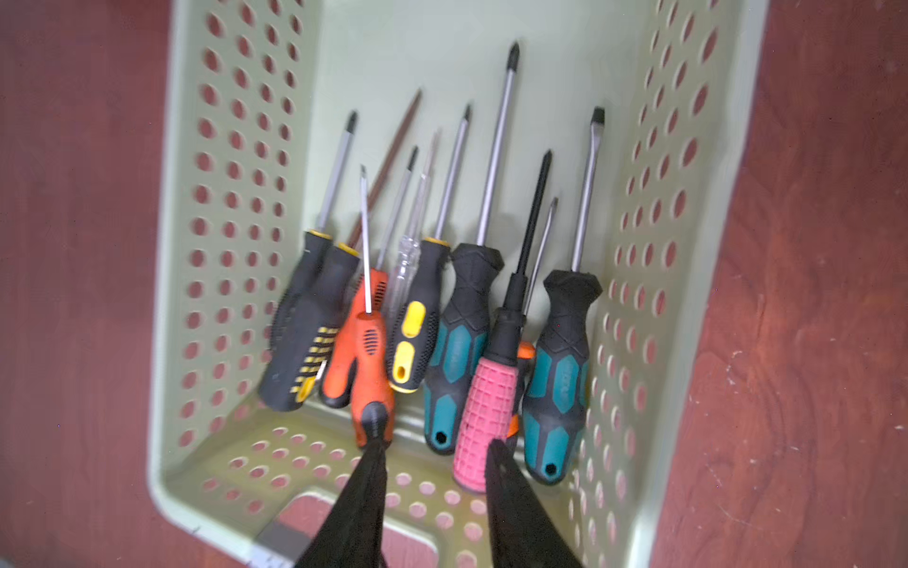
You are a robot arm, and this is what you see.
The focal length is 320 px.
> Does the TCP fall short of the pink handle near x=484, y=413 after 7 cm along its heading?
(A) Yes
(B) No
B
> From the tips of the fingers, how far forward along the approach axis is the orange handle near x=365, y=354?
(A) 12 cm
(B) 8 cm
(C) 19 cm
B
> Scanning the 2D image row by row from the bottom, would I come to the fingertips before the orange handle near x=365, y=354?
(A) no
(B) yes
B
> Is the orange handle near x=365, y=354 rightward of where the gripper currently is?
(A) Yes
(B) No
B
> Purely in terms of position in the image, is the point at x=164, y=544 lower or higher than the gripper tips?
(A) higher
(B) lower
B
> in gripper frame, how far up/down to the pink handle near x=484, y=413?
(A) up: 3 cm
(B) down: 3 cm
B
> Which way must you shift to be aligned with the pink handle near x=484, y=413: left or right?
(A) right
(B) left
A
